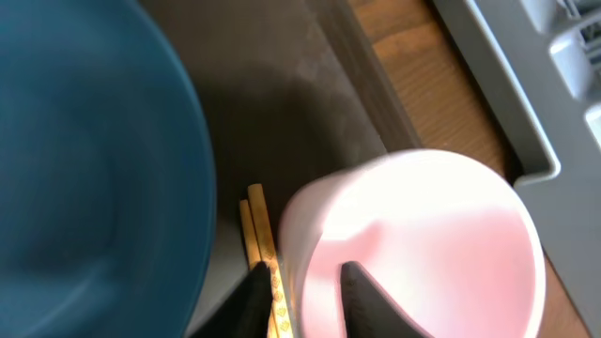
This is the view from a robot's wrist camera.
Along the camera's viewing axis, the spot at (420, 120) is 19.7cm out.
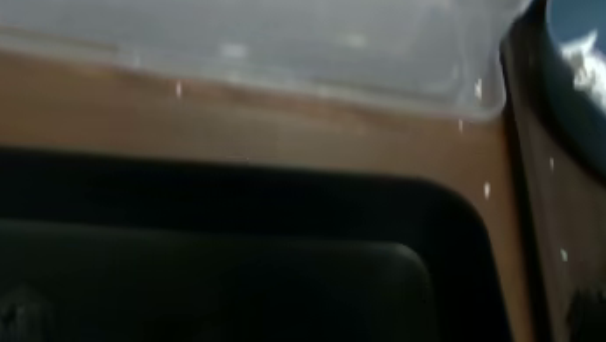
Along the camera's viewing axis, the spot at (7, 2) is 29.1cm out.
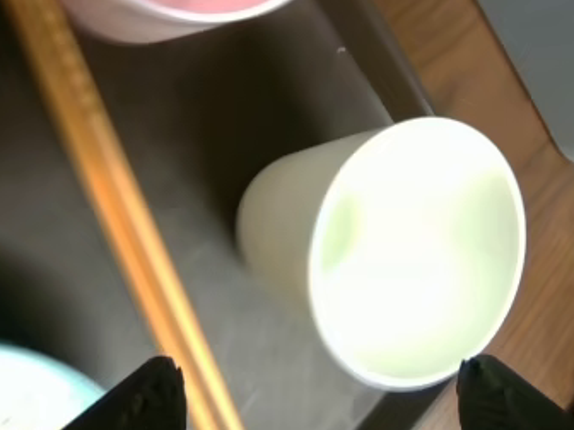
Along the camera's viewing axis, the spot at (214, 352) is 22.1cm out.
